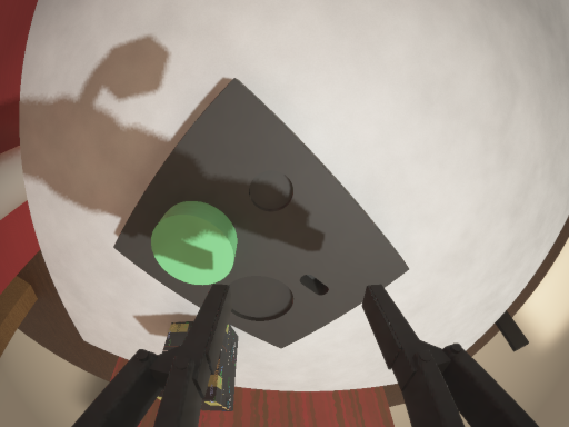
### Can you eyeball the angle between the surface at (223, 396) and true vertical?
Roughly 0 degrees.

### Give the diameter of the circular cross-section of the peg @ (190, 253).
Roughly 5.1 cm.

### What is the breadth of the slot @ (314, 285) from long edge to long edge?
Roughly 1.1 cm.

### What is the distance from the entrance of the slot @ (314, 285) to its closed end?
Roughly 1.6 cm.

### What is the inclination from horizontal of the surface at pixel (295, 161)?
Roughly 0 degrees.

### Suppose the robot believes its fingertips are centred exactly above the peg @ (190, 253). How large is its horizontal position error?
Roughly 6.1 cm.

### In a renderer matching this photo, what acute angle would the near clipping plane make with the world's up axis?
Roughly 62 degrees.

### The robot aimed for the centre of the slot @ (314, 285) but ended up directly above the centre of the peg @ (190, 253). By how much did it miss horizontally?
Roughly 9.0 cm.

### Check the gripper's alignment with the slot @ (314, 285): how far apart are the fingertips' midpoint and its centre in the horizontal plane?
Roughly 4.0 cm.

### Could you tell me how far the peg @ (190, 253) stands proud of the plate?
Roughly 1.7 cm.

